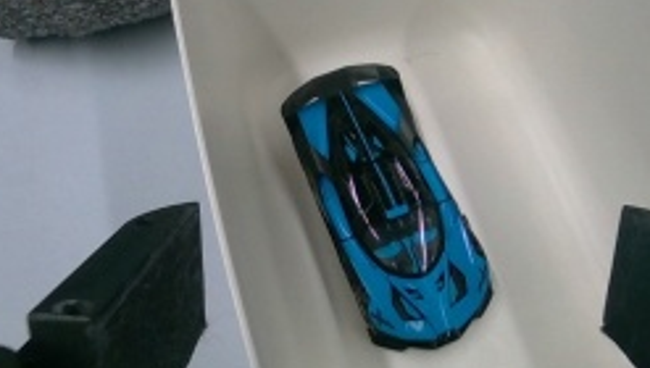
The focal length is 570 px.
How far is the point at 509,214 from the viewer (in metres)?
0.312

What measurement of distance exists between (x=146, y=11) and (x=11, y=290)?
0.573ft

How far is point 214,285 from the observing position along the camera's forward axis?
1.019 ft

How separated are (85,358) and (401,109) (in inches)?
10.30

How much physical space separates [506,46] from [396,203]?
13.8 cm

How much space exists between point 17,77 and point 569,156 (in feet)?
1.130

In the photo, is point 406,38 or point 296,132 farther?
point 406,38

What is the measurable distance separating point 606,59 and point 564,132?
0.053 m

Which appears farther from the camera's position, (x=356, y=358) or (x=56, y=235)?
(x=56, y=235)

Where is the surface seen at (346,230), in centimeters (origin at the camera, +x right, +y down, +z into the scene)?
(1.1, 2.3, 28.8)

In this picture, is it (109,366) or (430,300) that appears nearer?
(109,366)

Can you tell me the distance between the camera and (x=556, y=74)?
0.321 m

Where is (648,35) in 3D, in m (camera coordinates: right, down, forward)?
(0.143, -0.066, 0.247)

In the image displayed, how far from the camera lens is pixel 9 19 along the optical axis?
0.350 metres

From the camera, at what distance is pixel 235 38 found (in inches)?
11.99

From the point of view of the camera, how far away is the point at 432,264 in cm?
27.9

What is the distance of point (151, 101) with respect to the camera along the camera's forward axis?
14.25 inches

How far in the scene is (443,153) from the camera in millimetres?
331

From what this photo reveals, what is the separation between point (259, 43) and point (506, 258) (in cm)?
18.2

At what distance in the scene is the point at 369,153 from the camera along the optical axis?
11.69 inches

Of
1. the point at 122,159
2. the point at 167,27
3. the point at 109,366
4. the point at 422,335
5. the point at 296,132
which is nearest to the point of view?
the point at 109,366

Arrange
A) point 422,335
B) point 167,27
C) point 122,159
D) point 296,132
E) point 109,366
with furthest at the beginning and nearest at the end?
1. point 167,27
2. point 122,159
3. point 296,132
4. point 422,335
5. point 109,366

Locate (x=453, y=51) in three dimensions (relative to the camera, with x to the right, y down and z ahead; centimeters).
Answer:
(8.2, -8.4, 36.0)
